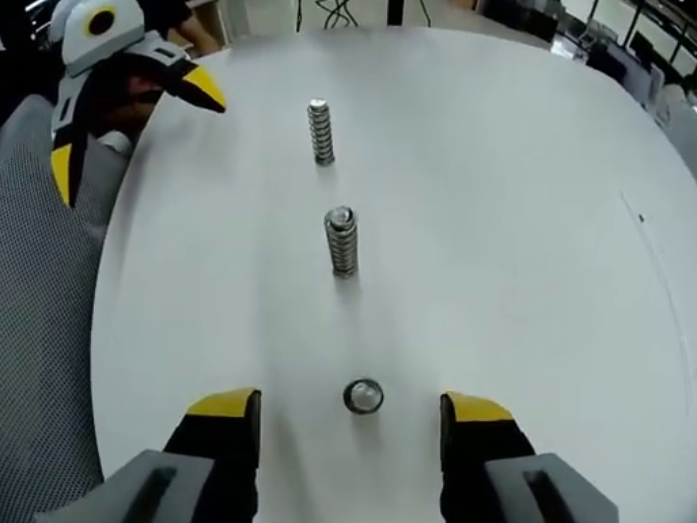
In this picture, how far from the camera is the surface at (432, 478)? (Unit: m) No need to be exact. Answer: About 0.12 m.
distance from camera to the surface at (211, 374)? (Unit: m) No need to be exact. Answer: About 0.15 m.
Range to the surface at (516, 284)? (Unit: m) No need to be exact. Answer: About 0.18 m.
